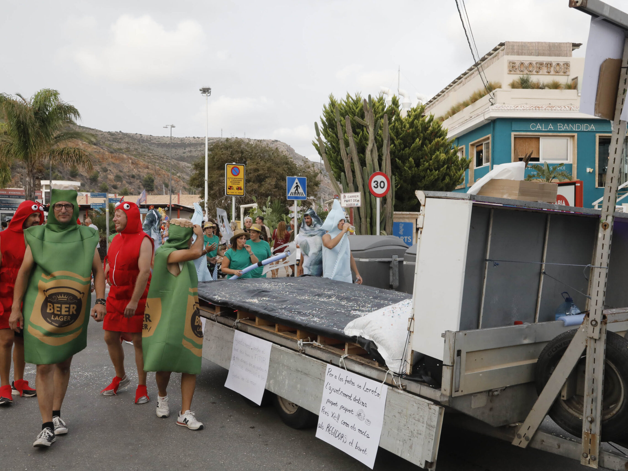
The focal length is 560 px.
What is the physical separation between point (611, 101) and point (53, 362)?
418 centimetres

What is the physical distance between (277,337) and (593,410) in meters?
2.40

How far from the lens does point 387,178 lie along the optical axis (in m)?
11.7

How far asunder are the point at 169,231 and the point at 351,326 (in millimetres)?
1760

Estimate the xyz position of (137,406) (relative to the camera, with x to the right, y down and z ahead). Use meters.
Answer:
(-1.64, 1.59, 5.17)

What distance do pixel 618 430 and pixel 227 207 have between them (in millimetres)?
41375

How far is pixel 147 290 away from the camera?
17.6 feet

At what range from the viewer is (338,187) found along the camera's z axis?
54.8ft

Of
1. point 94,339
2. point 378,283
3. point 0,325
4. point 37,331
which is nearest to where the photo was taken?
point 37,331

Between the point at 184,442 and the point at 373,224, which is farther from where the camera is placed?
the point at 373,224

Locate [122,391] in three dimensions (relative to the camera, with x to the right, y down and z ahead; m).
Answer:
(-1.94, 1.58, 5.62)

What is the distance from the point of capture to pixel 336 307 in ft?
15.7

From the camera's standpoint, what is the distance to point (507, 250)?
12.5ft

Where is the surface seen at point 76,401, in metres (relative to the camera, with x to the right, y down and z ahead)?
(-2.27, 1.58, 5.30)

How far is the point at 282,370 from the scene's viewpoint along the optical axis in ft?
14.3

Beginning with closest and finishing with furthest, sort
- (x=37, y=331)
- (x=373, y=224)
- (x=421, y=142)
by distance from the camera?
(x=37, y=331) < (x=373, y=224) < (x=421, y=142)

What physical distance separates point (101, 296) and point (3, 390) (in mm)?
1431

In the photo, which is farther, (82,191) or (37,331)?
(82,191)

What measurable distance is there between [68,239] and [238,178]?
35.0ft

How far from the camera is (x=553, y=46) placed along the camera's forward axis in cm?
2911

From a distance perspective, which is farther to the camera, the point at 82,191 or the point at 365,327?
the point at 82,191

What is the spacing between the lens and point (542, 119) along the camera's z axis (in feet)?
84.0

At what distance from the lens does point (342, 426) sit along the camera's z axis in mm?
3657
